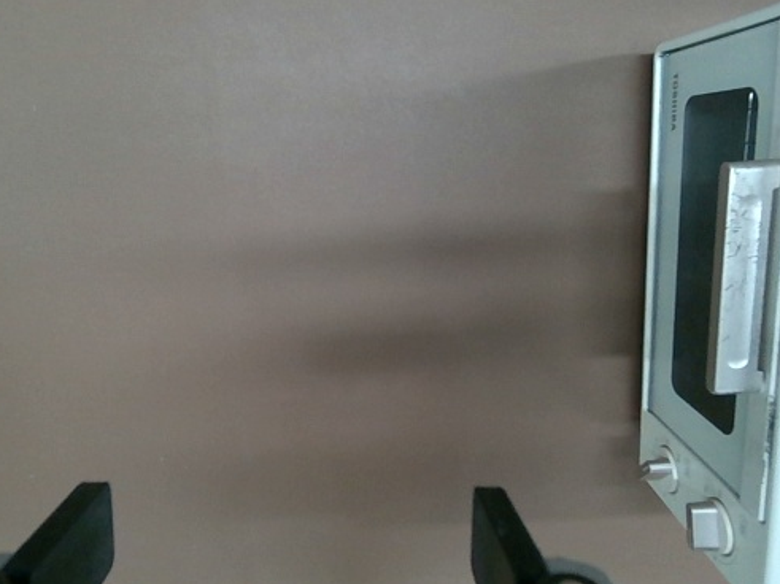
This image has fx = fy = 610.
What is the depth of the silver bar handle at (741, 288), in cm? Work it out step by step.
Actual size ≈ 13.5 cm
Edges: (733, 392), (752, 160)
Size in the image = sqrt((752 - 733)^2 + (392 - 160)^2) = 233 px
Depth = focal length * actual size / size in the image = 610 * 13.5 / 233 = 35.3 cm
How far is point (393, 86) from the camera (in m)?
0.509
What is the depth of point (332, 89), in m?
0.511
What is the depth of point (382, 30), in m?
0.500
